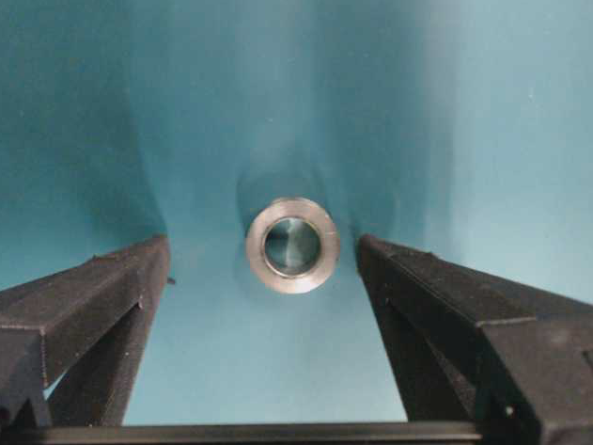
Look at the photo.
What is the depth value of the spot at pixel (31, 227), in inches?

about 5.9 inches

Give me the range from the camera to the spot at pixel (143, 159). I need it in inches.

about 5.8 inches

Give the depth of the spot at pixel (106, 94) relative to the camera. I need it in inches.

about 5.7 inches

